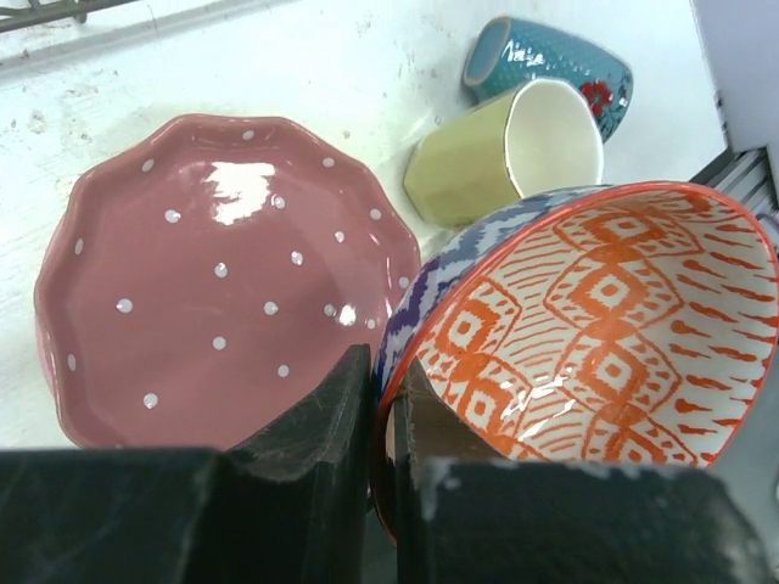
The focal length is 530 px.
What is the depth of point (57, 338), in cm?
20.2
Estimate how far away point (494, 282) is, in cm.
15.9
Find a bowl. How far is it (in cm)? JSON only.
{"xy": [583, 321], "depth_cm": 17.3}
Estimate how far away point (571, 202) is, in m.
0.109
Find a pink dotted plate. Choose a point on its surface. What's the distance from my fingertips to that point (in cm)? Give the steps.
Where the fingertips would meet: pixel (385, 358), depth ≈ 14.9 cm
Pink dotted plate: pixel (233, 262), depth ≈ 26.0 cm
Ahead = object depth - fingertip depth = 26.0 - 14.9 = 11.1 cm
Right of the fingertips ≈ -7.9 cm
Down from the fingertips ≈ -3.5 cm
Straight-line distance = sqrt(ahead^2 + right^2 + down^2) = sqrt(11.1^2 + (-7.9)^2 + (-3.5)^2) = 14.1 cm
